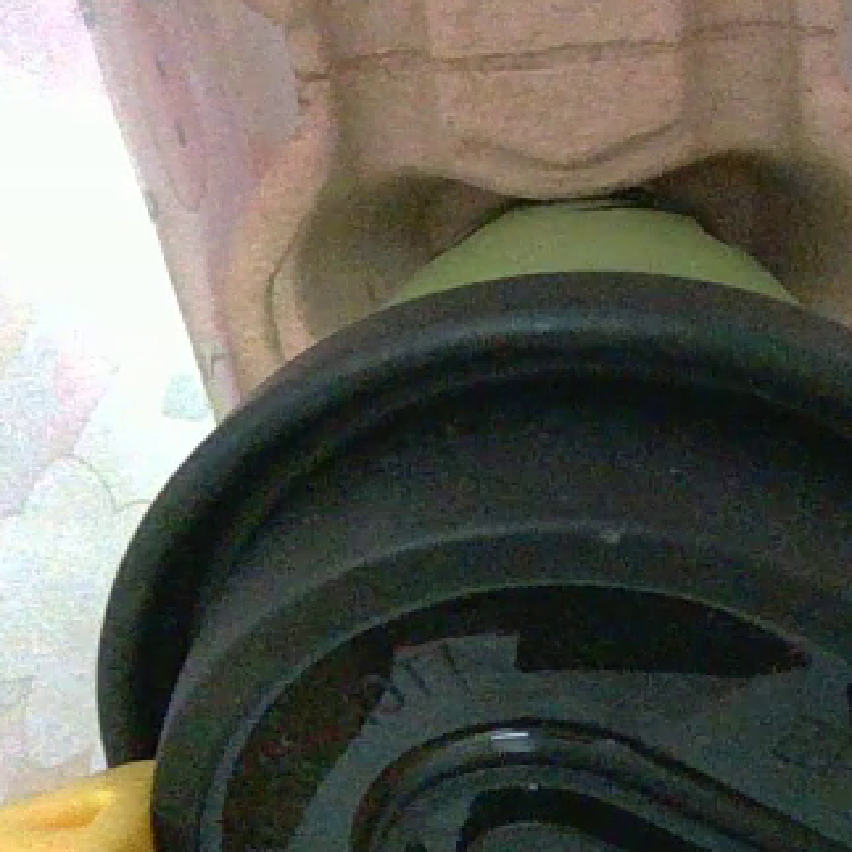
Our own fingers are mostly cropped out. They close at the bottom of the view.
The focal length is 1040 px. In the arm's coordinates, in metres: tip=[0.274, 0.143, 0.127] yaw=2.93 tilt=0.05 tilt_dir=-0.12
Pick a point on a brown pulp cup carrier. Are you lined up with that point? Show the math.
Brown pulp cup carrier: at (555, 30)
Going straight down, the gripper lands at: (590, 821)
Gap right in the picture ≈ -0.008 m
Gap up in the picture ≈ 0.061 m
Picture right, in the arm's axes = (cos(yaw), sin(yaw)) = (cos(2.93), sin(2.93)) = (-0.978, 0.210)
Picture up, in the arm's axes = (-sin(yaw), cos(yaw)) = (-0.210, -0.978)
Move = gap right * picture right + gap up * picture up = -0.008 * (-0.978, 0.210) + 0.061 * (-0.210, -0.978) = (-0.005, -0.061) m
Target = tip + move = (0.274, 0.143) + (-0.005, -0.061) = (0.269, 0.082) m
Length of the move = sqrt((-0.005)^2 + (-0.061)^2) = 0.061 m
Lined up (within 0.02 m)? 0.061 >= 0.02, so no
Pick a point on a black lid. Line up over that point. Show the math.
Black lid: at (594, 716)
Going straight down, the gripper lands at: (590, 821)
Gap right in the picture ≈ 0.001 m
Gap up in the picture ≈ 0.024 m
Picture right, in the arm's axes = (cos(yaw), sin(yaw)) = (cos(2.93), sin(2.93)) = (-0.978, 0.210)
Picture up, in the arm's axes = (-sin(yaw), cos(yaw)) = (-0.210, -0.978)
Move = gap right * picture right + gap up * picture up = 0.001 * (-0.978, 0.210) + 0.024 * (-0.210, -0.978) = (-0.006, -0.023) m
Target = tip + move = (0.274, 0.143) + (-0.006, -0.023) = (0.268, 0.120) m
Length of the move = sqrt((-0.006)^2 + (-0.023)^2) = 0.024 m
Lined up before moving (within 0.02 m)? 0.024 >= 0.02, so no
